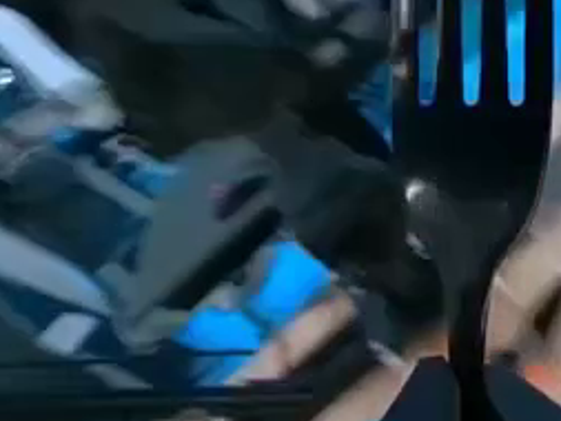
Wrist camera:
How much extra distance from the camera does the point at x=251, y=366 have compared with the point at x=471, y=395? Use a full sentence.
The depth of the point at x=251, y=366 exceeds that of the point at x=471, y=395 by 27.4 inches.
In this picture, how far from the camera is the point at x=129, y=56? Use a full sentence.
The point at x=129, y=56 is at a depth of 10.2 inches.
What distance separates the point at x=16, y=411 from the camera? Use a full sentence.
The distance from the camera to the point at x=16, y=411 is 23.6 inches.
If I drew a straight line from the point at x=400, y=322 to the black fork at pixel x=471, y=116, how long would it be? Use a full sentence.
The distance of the point at x=400, y=322 from the black fork at pixel x=471, y=116 is about 19.9 inches.
